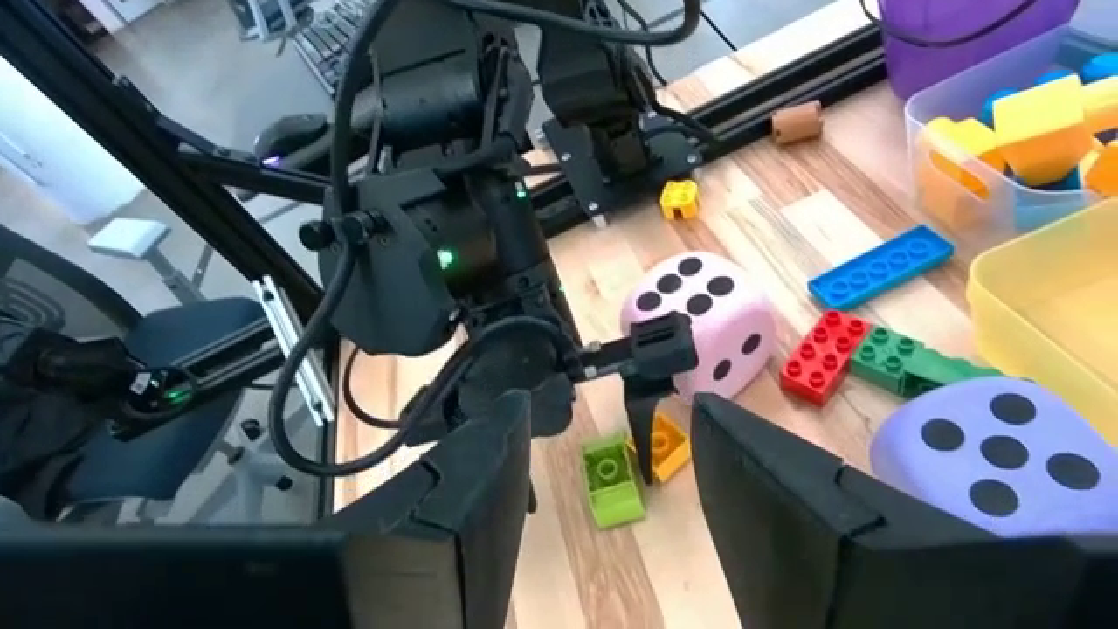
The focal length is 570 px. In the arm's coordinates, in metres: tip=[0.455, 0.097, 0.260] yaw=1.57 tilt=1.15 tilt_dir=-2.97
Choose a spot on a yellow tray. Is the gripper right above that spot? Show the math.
Yellow tray: at (1042, 287)
Where the gripper would land: below the image
Error right in the image ~ 0.215 m
Error up in the image ~ 0.196 m
Image right, in the arm's axes = (cos(yaw), sin(yaw)) = (cos(1.57), sin(1.57)) = (0.001, 1.000)
Image up, in the arm's axes = (-sin(yaw), cos(yaw)) = (-1.000, 0.001)
Move = error right * image right + error up * image up = 0.215 * (0.001, 1.000) + 0.196 * (-1.000, 0.001) = (-0.196, 0.215) m
Goal = tip + move = (0.455, 0.097) + (-0.196, 0.215) = (0.259, 0.312) m
Length of the move = sqrt((-0.196)**2 + 0.215**2) = 0.291 m
Lined up (within 0.02 m)? 0.291 >= 0.02, so no
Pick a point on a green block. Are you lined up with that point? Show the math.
Green block: at (607, 463)
Where the gripper would land: below the image
Error right in the image ~ -0.076 m
Error up in the image ~ 0.132 m
Image right, in the arm's axes = (cos(yaw), sin(yaw)) = (cos(1.57), sin(1.57)) = (0.001, 1.000)
Image up, in the arm's axes = (-sin(yaw), cos(yaw)) = (-1.000, 0.001)
Move = error right * image right + error up * image up = -0.076 * (0.001, 1.000) + 0.132 * (-1.000, 0.001) = (-0.132, -0.076) m
Goal = tip + move = (0.455, 0.097) + (-0.132, -0.076) = (0.323, 0.021) m
Length of the move = sqrt((-0.132)**2 + (-0.076)**2) = 0.152 m
Lined up (within 0.02 m)? 0.152 >= 0.02, so no
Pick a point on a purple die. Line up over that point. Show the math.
Purple die: at (984, 448)
Where the gripper would land: below the image
Error right in the image ~ 0.119 m
Error up in the image ~ 0.071 m
Image right, in the arm's axes = (cos(yaw), sin(yaw)) = (cos(1.57), sin(1.57)) = (0.001, 1.000)
Image up, in the arm's axes = (-sin(yaw), cos(yaw)) = (-1.000, 0.001)
Move = error right * image right + error up * image up = 0.119 * (0.001, 1.000) + 0.071 * (-1.000, 0.001) = (-0.071, 0.119) m
Goal = tip + move = (0.455, 0.097) + (-0.071, 0.119) = (0.384, 0.216) m
Length of the move = sqrt((-0.071)**2 + 0.119**2) = 0.139 m
Lined up before the move (within 0.02 m)? 0.139 >= 0.02, so no
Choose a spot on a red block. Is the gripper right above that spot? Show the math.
Red block: at (813, 373)
Where the gripper would land: below the image
Error right in the image ~ 0.069 m
Error up in the image ~ 0.168 m
Image right, in the arm's axes = (cos(yaw), sin(yaw)) = (cos(1.57), sin(1.57)) = (0.001, 1.000)
Image up, in the arm's axes = (-sin(yaw), cos(yaw)) = (-1.000, 0.001)
Move = error right * image right + error up * image up = 0.069 * (0.001, 1.000) + 0.168 * (-1.000, 0.001) = (-0.168, 0.069) m
Goal = tip + move = (0.455, 0.097) + (-0.168, 0.069) = (0.287, 0.166) m
Length of the move = sqrt((-0.168)**2 + 0.069**2) = 0.182 m
Lined up (within 0.02 m)? 0.182 >= 0.02, so no
